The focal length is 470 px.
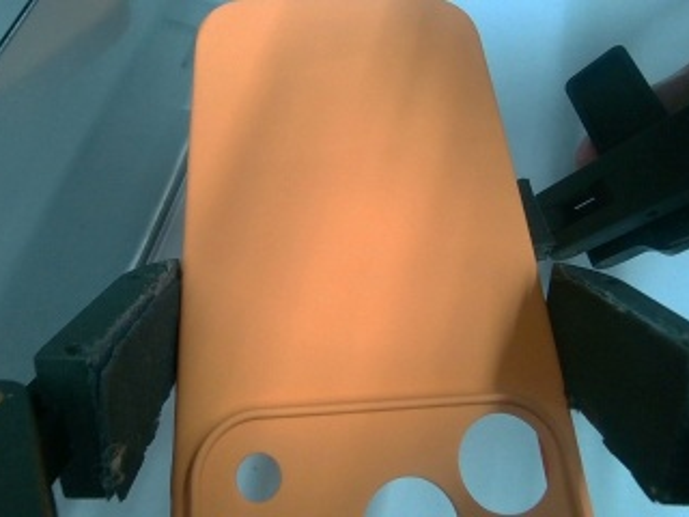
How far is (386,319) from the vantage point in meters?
0.083

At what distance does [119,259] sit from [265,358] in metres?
0.110

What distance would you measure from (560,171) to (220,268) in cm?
16.8

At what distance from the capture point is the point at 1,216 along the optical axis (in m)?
0.165

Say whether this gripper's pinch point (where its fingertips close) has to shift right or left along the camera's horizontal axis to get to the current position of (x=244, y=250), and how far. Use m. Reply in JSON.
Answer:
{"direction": "left", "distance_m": 0.023}

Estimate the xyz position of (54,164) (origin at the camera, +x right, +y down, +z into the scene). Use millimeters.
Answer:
(-112, -36, 174)

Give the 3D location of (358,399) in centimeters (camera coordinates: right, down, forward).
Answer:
(0.2, 2.3, 7.8)

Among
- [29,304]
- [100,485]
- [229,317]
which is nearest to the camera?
[100,485]

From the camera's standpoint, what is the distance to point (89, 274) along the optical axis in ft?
0.530

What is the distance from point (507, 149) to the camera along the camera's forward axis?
3.90 inches

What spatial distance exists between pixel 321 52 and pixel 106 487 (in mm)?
93

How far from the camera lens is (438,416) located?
3.06 inches

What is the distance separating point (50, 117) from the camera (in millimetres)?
181

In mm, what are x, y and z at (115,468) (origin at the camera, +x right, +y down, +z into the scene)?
(-32, 29, 63)

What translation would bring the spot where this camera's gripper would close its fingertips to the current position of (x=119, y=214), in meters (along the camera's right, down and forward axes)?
(-0.089, -0.024, 0.057)

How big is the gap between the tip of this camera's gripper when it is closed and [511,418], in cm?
8.8

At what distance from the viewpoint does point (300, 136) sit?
0.316ft

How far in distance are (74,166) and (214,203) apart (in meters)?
0.119

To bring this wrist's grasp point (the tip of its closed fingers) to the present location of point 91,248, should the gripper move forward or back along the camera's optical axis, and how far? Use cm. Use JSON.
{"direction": "forward", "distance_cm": 5.1}

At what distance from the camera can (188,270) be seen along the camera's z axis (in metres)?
0.085

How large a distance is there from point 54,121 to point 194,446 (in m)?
0.164

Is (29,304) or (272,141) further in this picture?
(29,304)

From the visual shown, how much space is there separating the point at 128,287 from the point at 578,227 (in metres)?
0.116

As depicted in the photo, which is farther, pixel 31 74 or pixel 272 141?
pixel 31 74

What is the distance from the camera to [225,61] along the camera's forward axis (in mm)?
103

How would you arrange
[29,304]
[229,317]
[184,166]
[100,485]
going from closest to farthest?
[100,485] → [229,317] → [29,304] → [184,166]

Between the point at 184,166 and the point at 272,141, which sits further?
the point at 184,166
